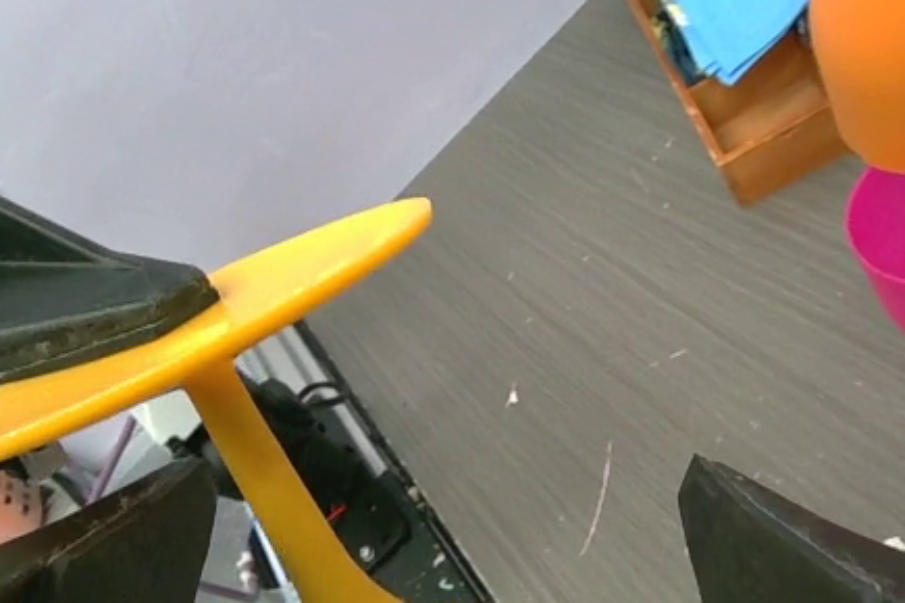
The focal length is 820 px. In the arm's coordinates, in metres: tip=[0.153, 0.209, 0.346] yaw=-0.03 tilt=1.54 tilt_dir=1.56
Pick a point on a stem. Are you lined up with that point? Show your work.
Stem: pixel (335, 593)
Where the gripper would land if it went straight down: (445, 477)
Error right in the image ~ -0.010 m
Error up in the image ~ -0.025 m
Image right, in the arm's axes = (cos(yaw), sin(yaw)) = (cos(-0.03), sin(-0.03)) = (1.000, -0.030)
Image up, in the arm's axes = (-sin(yaw), cos(yaw)) = (0.030, 1.000)
Move = error right * image right + error up * image up = -0.010 * (1.000, -0.030) + (-0.025) * (0.030, 1.000) = (-0.011, -0.025) m
Target = tip + move = (0.153, 0.209) + (-0.011, -0.025) = (0.142, 0.184) m
Length of the move = sqrt((-0.011)**2 + (-0.025)**2) = 0.027 m
Lined up (within 0.02 m)? 0.027 >= 0.02, so no
